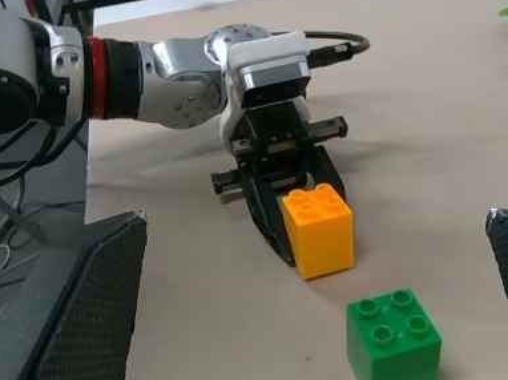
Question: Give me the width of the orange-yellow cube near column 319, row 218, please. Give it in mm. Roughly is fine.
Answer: 33

